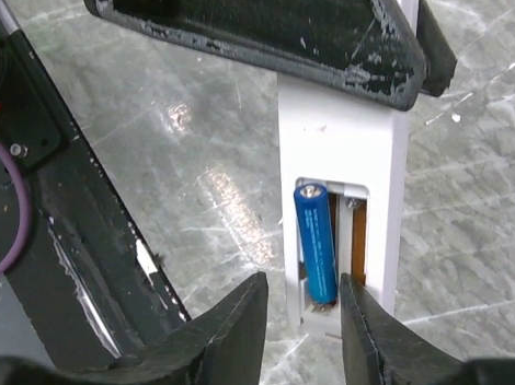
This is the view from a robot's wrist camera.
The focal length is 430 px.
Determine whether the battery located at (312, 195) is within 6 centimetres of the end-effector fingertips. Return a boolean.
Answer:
True
